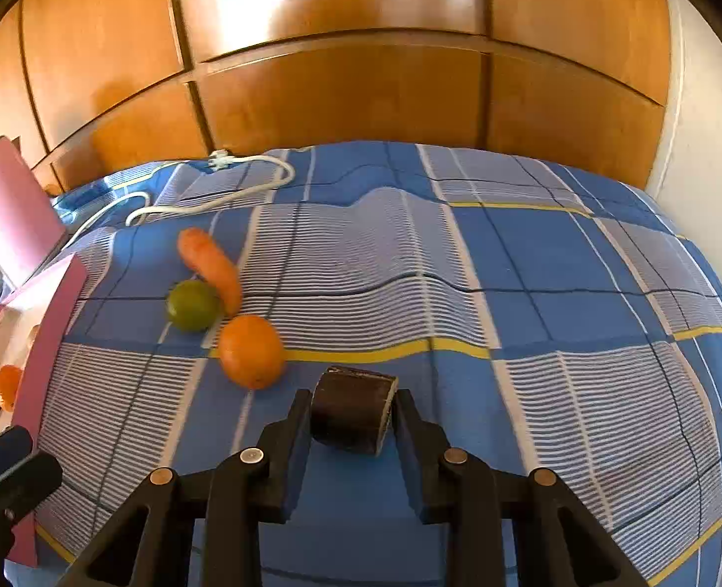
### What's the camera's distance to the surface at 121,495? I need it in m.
Roughly 0.093m.

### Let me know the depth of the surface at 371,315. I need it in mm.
Roughly 172mm.

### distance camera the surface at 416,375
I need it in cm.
Roughly 14.3cm.

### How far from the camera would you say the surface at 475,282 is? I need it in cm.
Roughly 18.9cm.

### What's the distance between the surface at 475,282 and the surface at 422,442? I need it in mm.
Roughly 130mm.

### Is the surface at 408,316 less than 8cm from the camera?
No.

